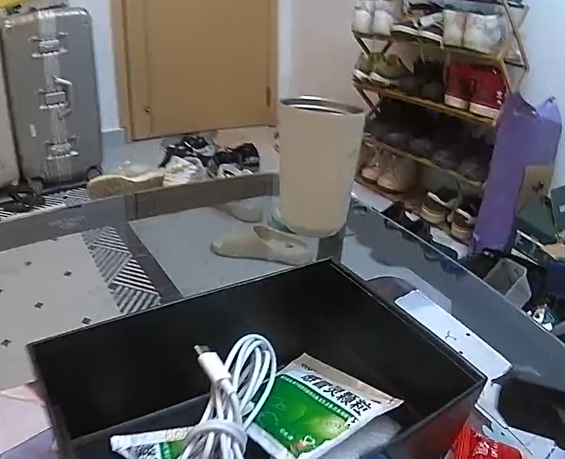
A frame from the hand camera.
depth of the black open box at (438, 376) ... 0.21 metres
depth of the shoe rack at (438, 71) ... 1.56 metres
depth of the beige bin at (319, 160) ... 0.42 metres
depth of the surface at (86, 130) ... 1.65 metres
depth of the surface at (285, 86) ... 2.64 metres
